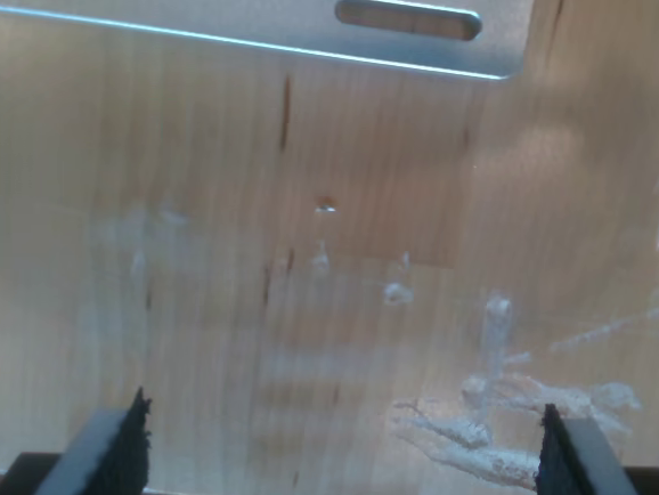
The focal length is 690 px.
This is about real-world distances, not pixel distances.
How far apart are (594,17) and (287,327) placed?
0.327ft

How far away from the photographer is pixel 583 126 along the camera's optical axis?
0.158 m

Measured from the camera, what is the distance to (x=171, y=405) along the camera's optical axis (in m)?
0.173

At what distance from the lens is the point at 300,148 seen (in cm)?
16.0

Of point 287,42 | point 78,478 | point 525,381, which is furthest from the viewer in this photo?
point 525,381

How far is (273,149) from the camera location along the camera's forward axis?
0.160 metres

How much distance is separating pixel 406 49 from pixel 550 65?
0.110 feet

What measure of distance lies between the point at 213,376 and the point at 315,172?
0.056 metres

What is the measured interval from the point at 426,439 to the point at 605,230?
0.067 meters

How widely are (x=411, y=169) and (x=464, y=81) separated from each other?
0.023 meters

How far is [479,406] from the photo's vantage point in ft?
0.567

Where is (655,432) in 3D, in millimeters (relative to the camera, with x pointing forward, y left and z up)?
(174, -82, -47)

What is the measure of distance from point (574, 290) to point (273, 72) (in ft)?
0.287

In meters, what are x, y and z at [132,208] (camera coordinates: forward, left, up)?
(0.163, 0.046, 0.009)

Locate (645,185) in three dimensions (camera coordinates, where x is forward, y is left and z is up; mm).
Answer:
(161, -74, 15)

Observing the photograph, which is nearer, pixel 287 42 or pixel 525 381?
pixel 287 42

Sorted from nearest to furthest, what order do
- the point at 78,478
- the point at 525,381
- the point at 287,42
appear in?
the point at 78,478, the point at 287,42, the point at 525,381

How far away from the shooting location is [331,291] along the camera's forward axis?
167 mm

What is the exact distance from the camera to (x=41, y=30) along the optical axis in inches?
6.09

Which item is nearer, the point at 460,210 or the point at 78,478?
the point at 78,478

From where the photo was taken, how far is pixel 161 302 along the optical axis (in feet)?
0.550

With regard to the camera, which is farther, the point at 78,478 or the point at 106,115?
the point at 106,115

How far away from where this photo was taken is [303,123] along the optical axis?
0.519 ft
